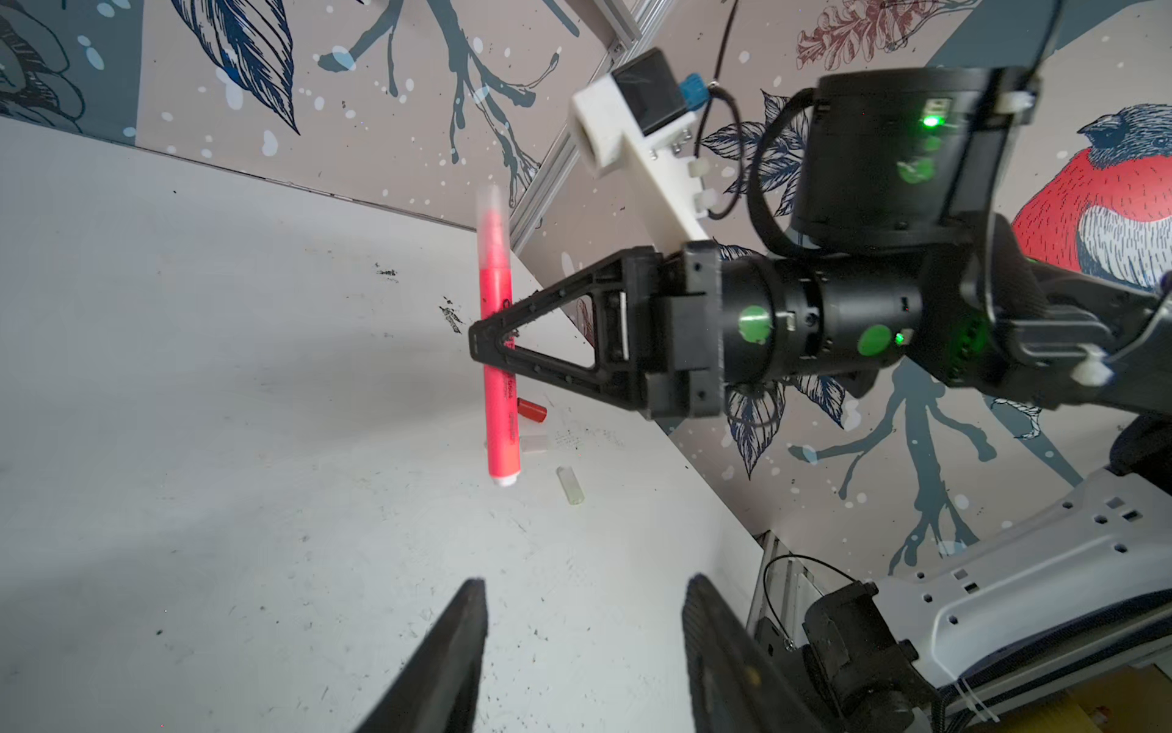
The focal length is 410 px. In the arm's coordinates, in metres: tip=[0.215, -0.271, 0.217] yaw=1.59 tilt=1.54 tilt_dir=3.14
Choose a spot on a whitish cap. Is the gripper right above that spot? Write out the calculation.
Whitish cap: pixel (536, 443)
Spot straight below the gripper: below the picture
Error right in the picture: about 0.085 m
Error up in the picture: about 0.306 m
Picture right, in the arm's axes = (cos(yaw), sin(yaw)) = (cos(1.59), sin(1.59)) = (-0.019, 1.000)
Picture up, in the arm's axes = (-sin(yaw), cos(yaw)) = (-1.000, -0.019)
Move = error right * picture right + error up * picture up = 0.085 * (-0.019, 1.000) + 0.306 * (-1.000, -0.019) = (-0.308, 0.079) m
New position = tip + move = (0.215, -0.271) + (-0.308, 0.079) = (-0.093, -0.192) m
Distance to move = sqrt((-0.308)^2 + 0.079^2) = 0.318 m
Lined up (within 0.02 m)? 0.318 >= 0.02, so no
